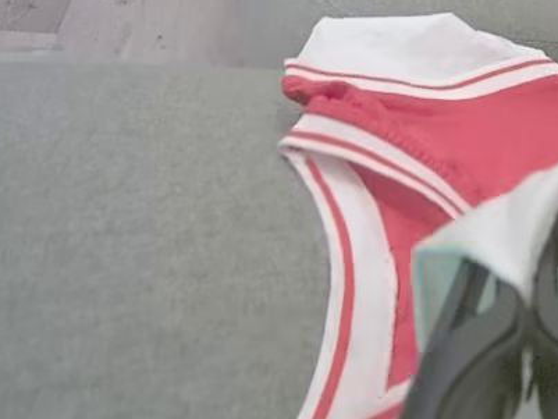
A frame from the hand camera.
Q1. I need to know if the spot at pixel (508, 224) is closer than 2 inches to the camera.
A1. No

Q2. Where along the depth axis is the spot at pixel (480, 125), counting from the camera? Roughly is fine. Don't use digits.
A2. Twelve inches

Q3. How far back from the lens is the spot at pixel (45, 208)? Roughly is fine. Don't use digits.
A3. Ten inches

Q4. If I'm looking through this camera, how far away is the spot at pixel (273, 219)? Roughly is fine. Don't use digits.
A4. Ten inches

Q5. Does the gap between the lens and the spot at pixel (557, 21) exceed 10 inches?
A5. Yes

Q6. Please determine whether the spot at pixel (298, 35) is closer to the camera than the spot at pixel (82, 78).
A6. No

